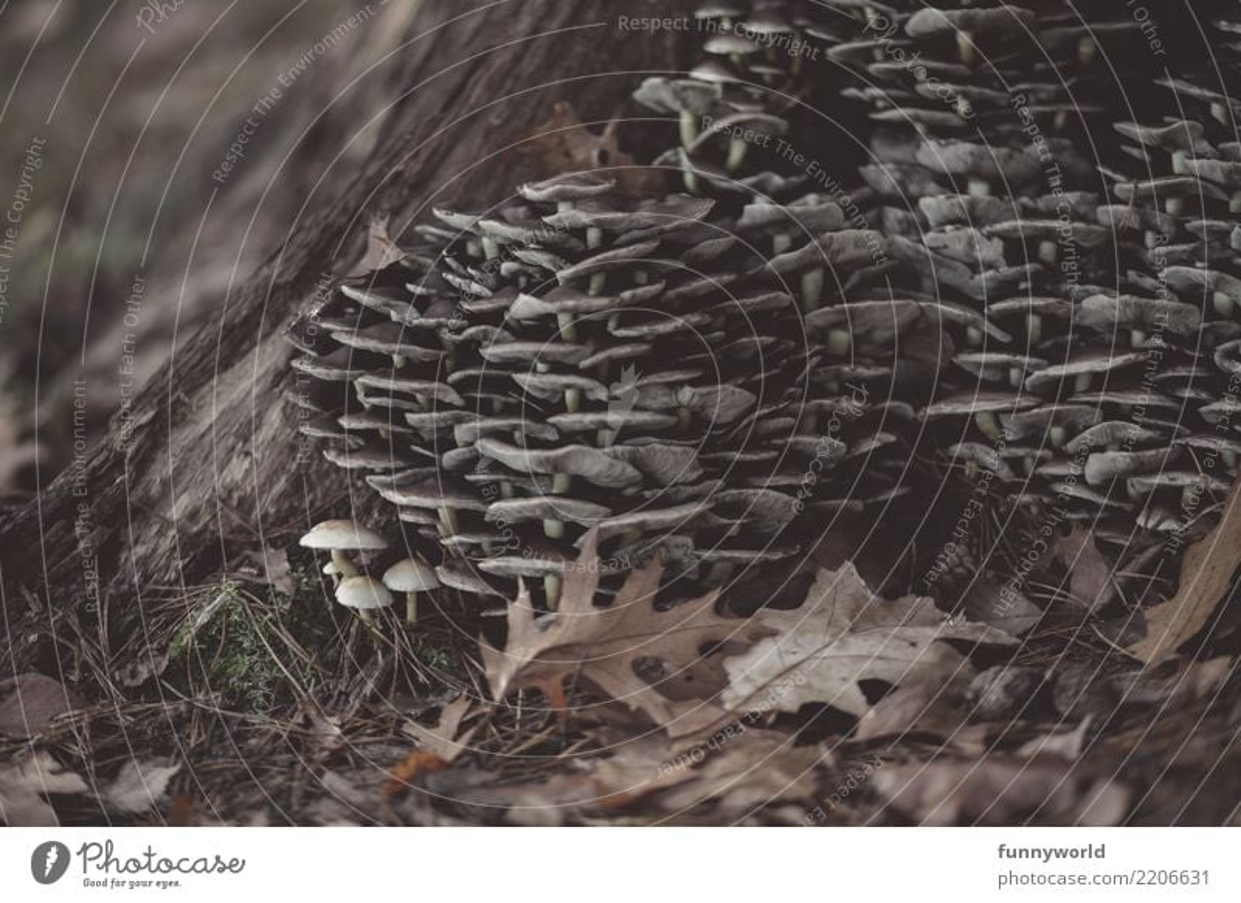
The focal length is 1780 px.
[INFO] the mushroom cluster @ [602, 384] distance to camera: 610 mm
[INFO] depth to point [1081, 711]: 646 mm
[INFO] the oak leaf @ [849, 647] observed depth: 643 mm
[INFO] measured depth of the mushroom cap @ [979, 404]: 641 mm
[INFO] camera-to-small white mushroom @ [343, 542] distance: 632 mm
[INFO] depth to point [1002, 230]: 632 mm
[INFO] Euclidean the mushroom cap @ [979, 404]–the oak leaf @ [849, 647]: 99 mm
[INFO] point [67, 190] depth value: 644 mm
